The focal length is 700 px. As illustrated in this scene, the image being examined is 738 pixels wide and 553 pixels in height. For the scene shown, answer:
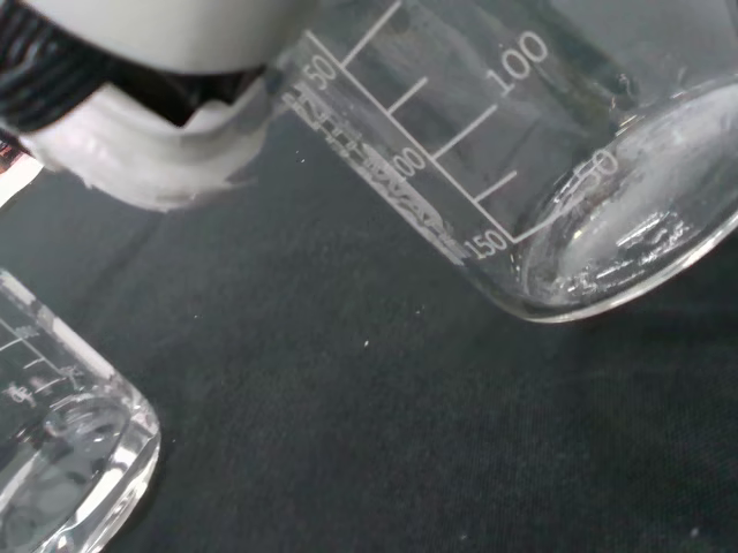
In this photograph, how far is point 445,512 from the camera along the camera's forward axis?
13.2 cm

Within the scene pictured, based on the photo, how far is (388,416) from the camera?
0.158 m

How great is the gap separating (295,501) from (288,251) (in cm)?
10.9

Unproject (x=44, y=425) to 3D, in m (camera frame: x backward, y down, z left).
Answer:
(-0.182, 0.038, 0.084)

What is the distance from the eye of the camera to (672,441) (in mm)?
120

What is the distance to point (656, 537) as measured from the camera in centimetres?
11.0

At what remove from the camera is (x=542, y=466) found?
129 millimetres

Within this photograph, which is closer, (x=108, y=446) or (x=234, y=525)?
(x=234, y=525)

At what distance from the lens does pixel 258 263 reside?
249mm

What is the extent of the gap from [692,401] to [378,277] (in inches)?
3.88

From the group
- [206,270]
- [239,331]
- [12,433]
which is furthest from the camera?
[206,270]

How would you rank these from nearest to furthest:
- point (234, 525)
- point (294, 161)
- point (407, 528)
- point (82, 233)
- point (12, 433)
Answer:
point (407, 528) → point (234, 525) → point (12, 433) → point (294, 161) → point (82, 233)

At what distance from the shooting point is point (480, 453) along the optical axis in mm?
138

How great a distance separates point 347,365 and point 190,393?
0.055 metres

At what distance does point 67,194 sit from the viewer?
46.5cm

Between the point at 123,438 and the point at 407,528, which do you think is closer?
the point at 407,528

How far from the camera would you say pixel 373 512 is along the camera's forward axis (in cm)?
14.0

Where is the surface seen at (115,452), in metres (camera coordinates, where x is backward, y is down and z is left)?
(-0.183, 0.045, 0.066)

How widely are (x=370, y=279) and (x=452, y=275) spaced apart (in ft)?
0.094

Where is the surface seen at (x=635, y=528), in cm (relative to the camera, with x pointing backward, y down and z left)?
(-11.2, 4.0, -4.2)

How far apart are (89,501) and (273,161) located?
0.599ft

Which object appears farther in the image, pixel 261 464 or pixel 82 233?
pixel 82 233
